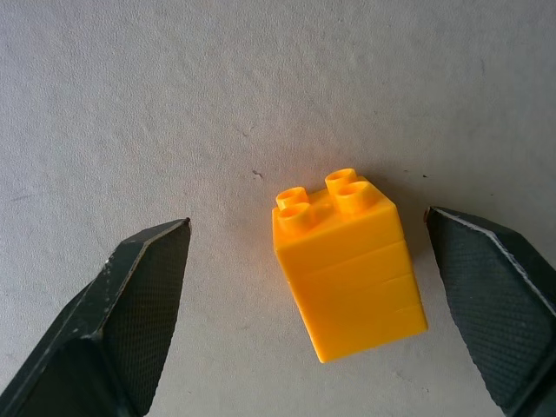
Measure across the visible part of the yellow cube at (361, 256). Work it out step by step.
Physical span ≈ 2.9 cm
Endpoints: (288, 279), (405, 243)
Apparent span = √((405 - 288)² + (279 - 243)²) = 122 px
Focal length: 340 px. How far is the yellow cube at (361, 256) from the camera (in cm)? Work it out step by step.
Depth = focal length · physical span / apparent span = 340 · 2.9 / 122 = 8.1 cm
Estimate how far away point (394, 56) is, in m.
0.095
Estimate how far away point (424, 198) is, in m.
0.108
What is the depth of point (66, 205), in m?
0.112
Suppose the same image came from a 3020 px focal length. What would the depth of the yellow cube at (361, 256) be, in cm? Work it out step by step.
Depth = focal length · physical span / apparent span = 3020 · 2.9 / 122 = 71.8 cm
